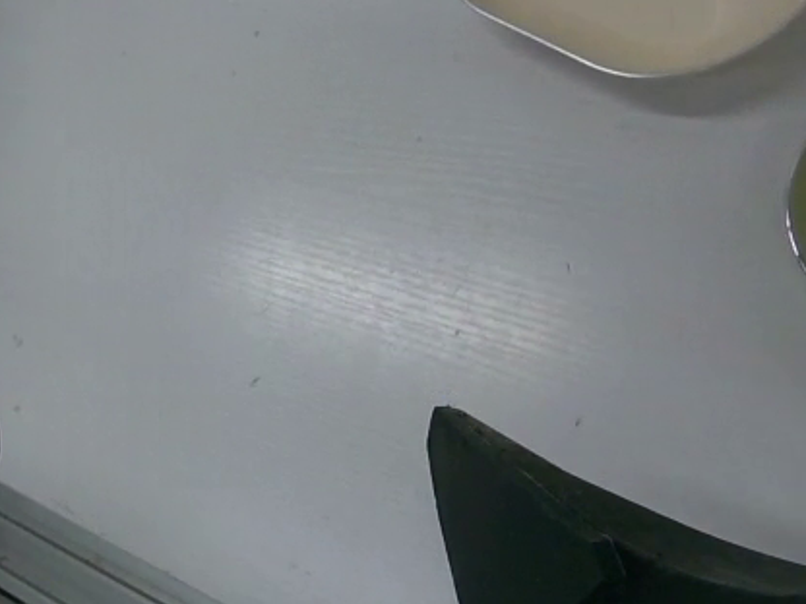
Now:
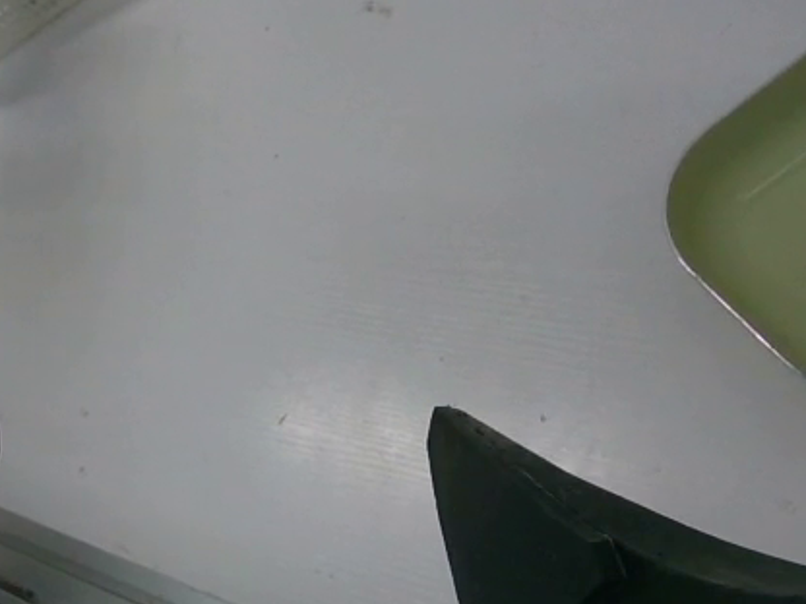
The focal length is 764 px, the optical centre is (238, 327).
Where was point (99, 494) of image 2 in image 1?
[37, 436]
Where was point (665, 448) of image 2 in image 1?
[715, 471]
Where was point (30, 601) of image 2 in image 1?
out of view
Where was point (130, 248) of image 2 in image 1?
[67, 139]
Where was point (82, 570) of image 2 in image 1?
[20, 518]
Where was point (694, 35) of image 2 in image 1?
out of view
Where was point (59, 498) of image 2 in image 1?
out of view
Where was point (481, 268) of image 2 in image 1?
[507, 216]
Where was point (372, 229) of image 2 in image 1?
[372, 148]
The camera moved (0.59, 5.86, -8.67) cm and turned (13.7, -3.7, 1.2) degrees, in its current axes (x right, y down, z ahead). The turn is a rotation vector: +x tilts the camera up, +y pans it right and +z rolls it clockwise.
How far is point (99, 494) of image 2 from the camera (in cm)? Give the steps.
Match in image 1: (37, 436)
Lens distortion: small
Without the rotation = (37, 436) rotated by (-13.7, 3.7, -1.2) degrees = (82, 634)
Shift in y = 634 − 494 = 140 px
Pixels from centre = 634 − 327 = 307 px
Depth = (focal length × move down − pixels from centre × move ahead) ÷ shift = (764 × 5.86 − 307 × (-8.67)) ÷ 140 = (4477.04 − (-2661.69)) ÷ 140 = 7138.73 ÷ 140 = 51.0 cm
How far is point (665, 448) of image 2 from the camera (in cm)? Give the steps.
Match in image 1: (715, 471)
Lens distortion: small
Without the rotation = (715, 471) rotated by (-13.7, 3.7, -1.2) degrees = (834, 673)
Shift in y = 673 − 448 = 225 px
Pixels from centre = 673 − 327 = 346 px
Depth = (focal length × move down − pixels from centre × move ahead) ÷ shift = (764 × 5.86 − 346 × (-8.67)) ÷ 225 = (4477.04 − (-2999.82)) ÷ 225 = 7476.86 ÷ 225 = 33.2 cm
